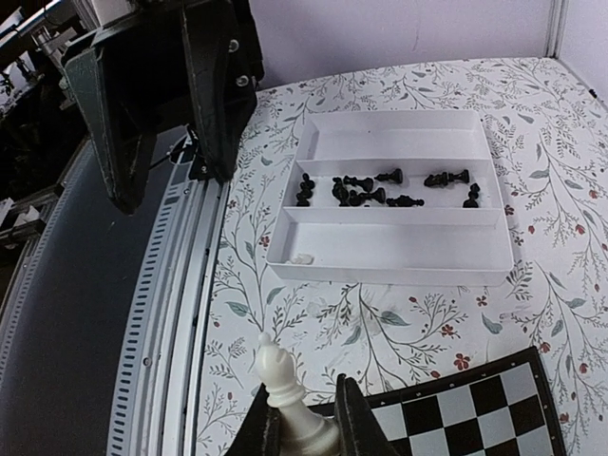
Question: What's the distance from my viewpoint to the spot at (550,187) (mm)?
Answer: Seen from the camera, the spot at (550,187) lies at a depth of 350 millimeters.

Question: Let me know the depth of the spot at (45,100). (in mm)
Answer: The depth at the spot at (45,100) is 2212 millimeters.

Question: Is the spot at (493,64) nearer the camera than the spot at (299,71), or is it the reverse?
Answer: Looking at the spot at (493,64) and the spot at (299,71), the camera sits closer to the spot at (493,64).

